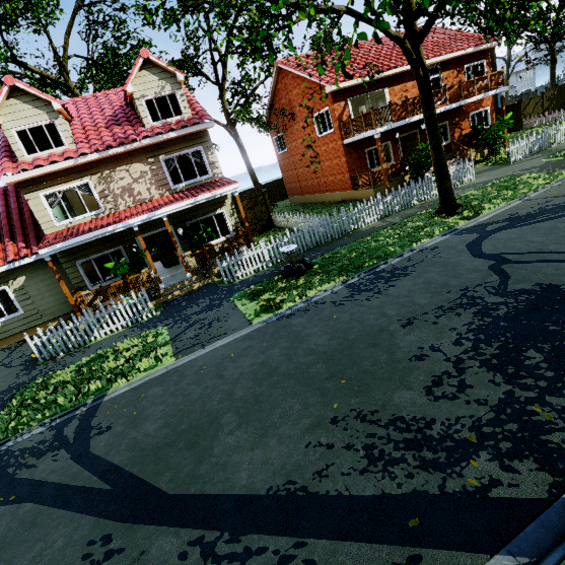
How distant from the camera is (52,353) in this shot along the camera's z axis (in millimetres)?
11027

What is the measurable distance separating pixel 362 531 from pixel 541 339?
4204 mm

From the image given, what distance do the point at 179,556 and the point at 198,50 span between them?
114 feet

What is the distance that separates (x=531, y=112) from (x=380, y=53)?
15.7 meters

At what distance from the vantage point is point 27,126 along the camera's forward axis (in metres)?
12.3

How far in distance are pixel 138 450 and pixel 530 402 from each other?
20.2 feet

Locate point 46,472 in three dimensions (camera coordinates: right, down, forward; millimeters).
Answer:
(-4386, 3517, 5901)

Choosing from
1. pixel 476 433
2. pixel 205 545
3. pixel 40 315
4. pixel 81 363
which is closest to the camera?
pixel 205 545

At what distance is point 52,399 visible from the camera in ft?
27.4

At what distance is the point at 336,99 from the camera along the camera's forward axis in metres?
18.9

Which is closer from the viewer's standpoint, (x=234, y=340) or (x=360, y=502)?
(x=360, y=502)

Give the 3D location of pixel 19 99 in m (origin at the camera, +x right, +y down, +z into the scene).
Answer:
(-9.98, -6.92, 12.03)

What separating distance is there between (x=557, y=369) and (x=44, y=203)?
54.3 ft

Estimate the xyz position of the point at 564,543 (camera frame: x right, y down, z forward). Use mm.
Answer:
(2539, 2352, 3003)

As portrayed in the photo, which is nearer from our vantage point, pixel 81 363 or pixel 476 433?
pixel 476 433

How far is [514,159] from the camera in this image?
18.6m

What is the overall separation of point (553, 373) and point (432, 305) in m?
2.73

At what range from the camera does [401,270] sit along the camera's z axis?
9.58 metres

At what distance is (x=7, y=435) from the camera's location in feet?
24.7

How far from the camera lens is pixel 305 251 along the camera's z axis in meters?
14.1

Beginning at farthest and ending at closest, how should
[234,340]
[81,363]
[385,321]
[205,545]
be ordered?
[81,363] > [234,340] > [385,321] > [205,545]

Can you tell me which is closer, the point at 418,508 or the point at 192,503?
the point at 418,508

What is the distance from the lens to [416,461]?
13.4 ft
